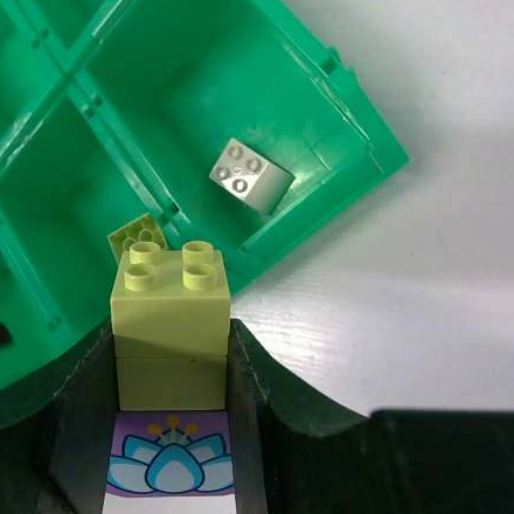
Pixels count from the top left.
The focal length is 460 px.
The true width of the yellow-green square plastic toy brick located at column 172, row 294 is 3.1 cm.
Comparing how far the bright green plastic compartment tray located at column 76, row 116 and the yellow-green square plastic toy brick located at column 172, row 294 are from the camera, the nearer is the yellow-green square plastic toy brick.
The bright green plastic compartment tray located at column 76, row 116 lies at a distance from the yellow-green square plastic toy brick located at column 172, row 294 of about 24.9 cm.
